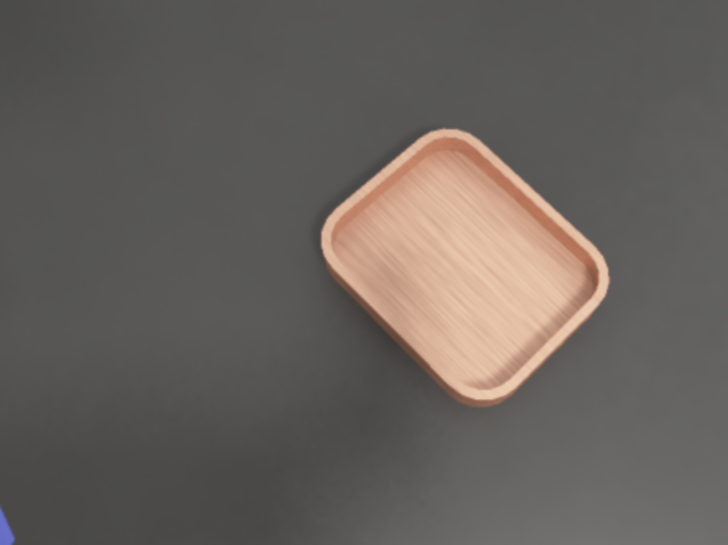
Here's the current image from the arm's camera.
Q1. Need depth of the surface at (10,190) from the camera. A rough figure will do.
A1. 13 inches

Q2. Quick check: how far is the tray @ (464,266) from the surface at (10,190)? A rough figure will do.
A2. 7 inches

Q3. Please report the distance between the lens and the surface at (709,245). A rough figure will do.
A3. 12 inches

